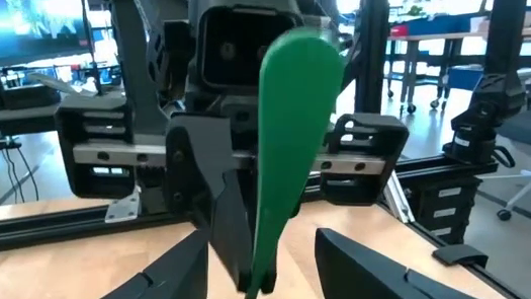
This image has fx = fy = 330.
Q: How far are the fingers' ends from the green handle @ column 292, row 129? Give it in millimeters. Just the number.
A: 49
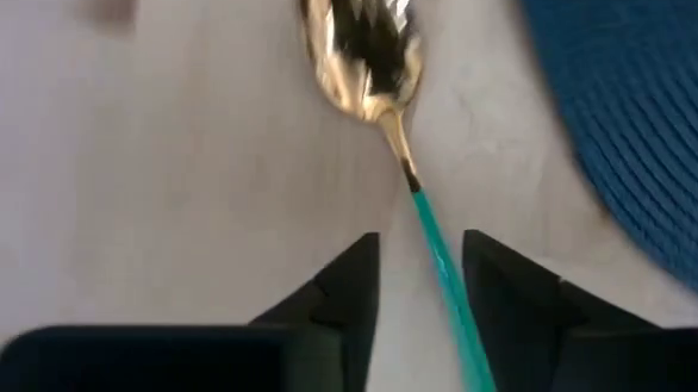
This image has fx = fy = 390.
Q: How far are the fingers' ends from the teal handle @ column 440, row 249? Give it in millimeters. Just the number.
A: 27
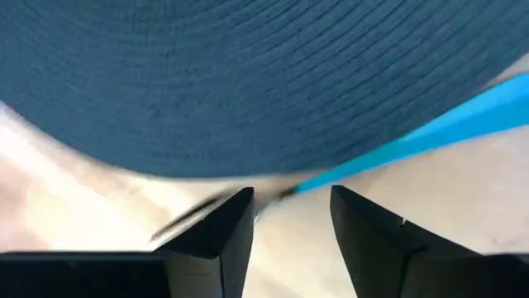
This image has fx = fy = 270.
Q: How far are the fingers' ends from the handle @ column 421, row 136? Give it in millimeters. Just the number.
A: 56
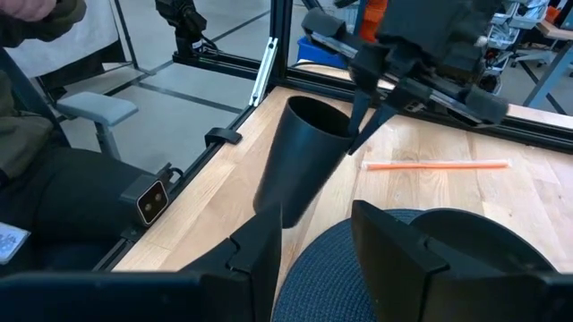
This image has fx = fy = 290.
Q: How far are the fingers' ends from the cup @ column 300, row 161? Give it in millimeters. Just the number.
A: 160
